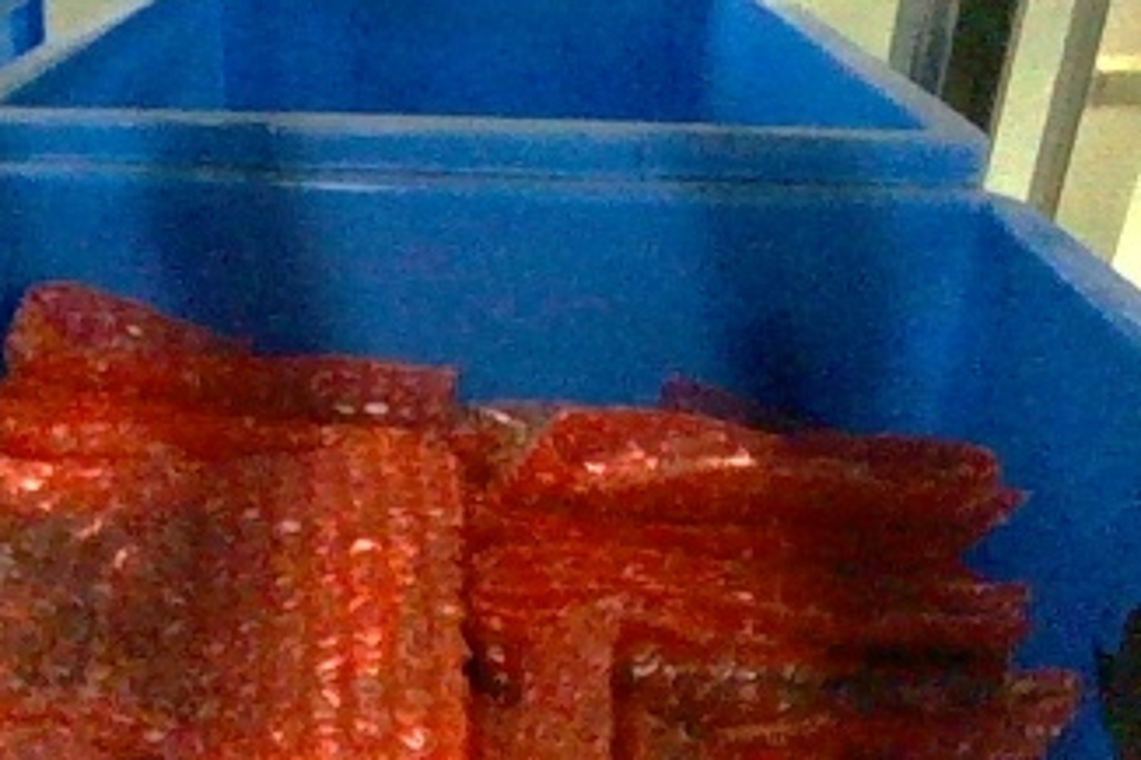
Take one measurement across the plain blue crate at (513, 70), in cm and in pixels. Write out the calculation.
Real size ≈ 35.7 cm
Opposite edges: (23, 61), (898, 78)
Size in the image = √((898 - 23)² + (78 - 61)²) = 875 px
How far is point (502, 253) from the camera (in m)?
0.470
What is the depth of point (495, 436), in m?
0.431
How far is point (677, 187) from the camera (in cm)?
46.7
